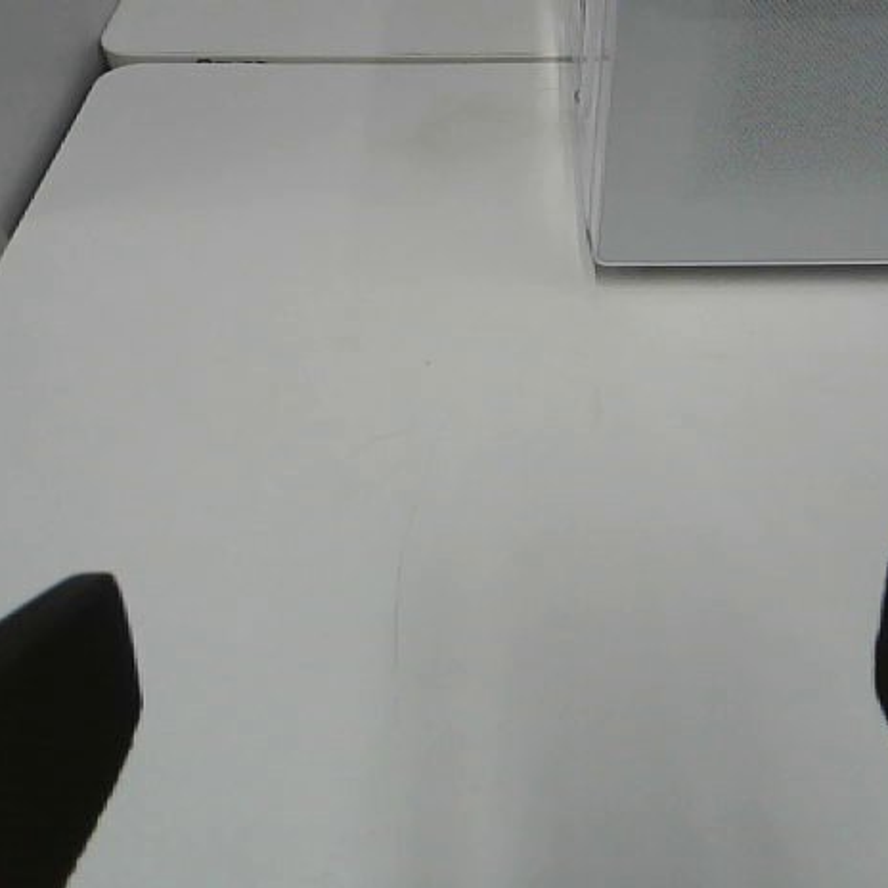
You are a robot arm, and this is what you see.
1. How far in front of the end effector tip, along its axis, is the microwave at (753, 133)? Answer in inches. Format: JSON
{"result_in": 14.4}
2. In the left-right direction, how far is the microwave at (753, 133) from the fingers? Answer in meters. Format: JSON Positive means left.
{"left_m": -0.121}
